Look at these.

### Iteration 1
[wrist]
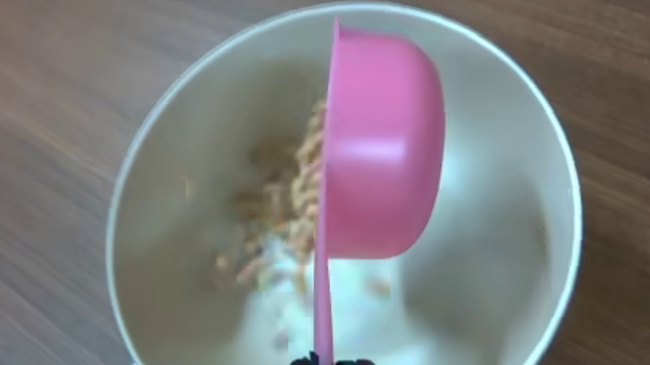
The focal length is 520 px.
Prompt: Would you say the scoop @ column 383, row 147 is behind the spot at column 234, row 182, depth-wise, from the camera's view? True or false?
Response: false

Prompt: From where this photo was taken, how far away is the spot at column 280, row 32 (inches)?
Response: 8.4

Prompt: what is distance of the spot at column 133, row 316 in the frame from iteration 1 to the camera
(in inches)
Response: 7.4

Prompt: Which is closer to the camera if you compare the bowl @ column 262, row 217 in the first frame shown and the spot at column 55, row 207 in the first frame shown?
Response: bowl @ column 262, row 217 in the first frame shown


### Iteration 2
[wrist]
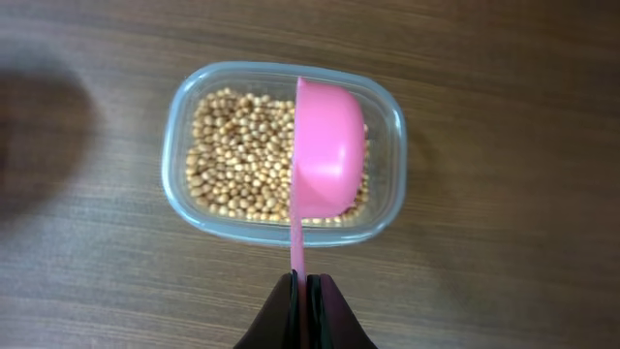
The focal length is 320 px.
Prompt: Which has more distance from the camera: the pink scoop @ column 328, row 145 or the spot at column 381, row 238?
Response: spot at column 381, row 238

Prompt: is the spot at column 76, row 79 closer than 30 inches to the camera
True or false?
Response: true

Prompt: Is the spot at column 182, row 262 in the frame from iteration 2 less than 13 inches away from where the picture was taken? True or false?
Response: true

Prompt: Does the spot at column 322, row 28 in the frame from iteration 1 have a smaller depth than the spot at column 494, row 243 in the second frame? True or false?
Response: true

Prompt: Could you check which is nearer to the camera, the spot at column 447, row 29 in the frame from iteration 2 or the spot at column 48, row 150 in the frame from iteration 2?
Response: spot at column 48, row 150 in the frame from iteration 2

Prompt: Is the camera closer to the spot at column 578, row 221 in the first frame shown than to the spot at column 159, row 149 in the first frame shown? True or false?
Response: true

